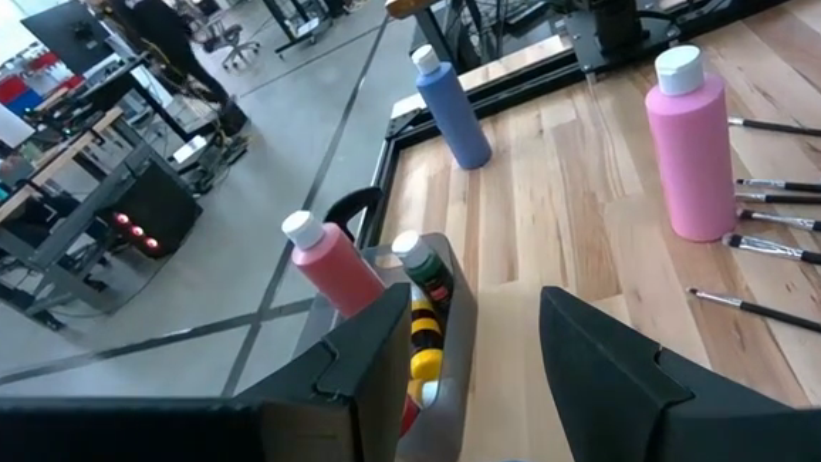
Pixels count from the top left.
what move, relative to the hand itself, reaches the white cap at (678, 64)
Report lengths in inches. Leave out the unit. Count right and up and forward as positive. (5.8, 2.3, 8.8)
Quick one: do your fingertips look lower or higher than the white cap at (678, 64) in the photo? lower
